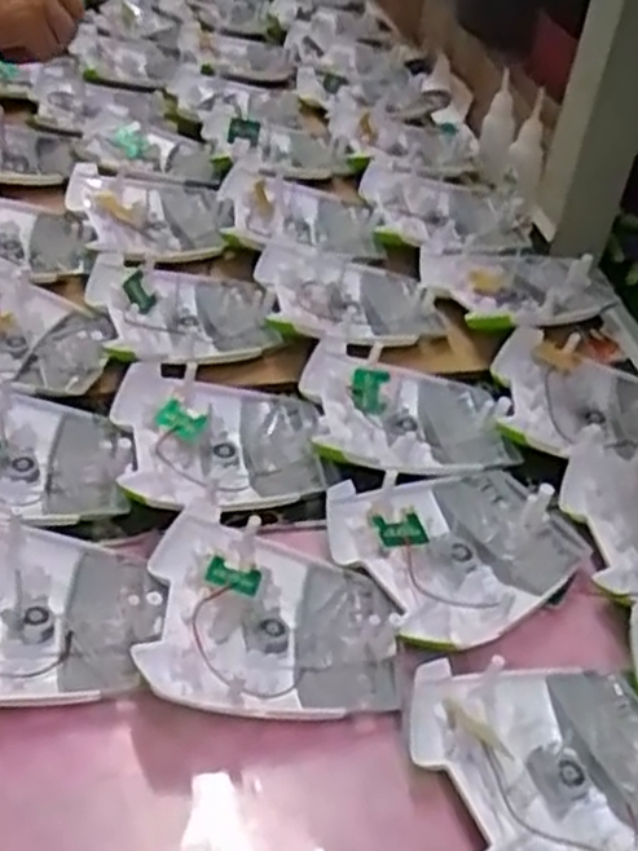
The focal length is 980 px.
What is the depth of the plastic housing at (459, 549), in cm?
45.9
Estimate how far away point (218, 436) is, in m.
0.492
